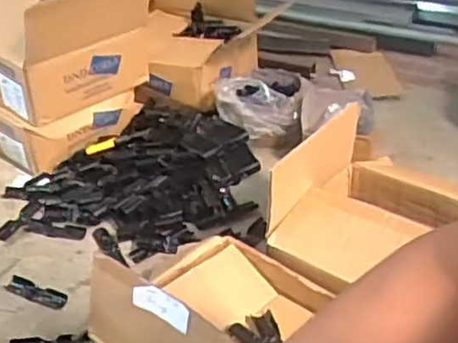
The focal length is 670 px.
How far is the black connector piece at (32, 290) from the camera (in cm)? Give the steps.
Endpoints: (9, 282), (65, 304)
True span ~ 10.9 cm
Span in pixels = sqrt((65 - 9)**2 + (304 - 282)**2) = 60 px
Depth = focal length * true span / span in pixels = 670 * 10.9 / 60 = 121.7 cm
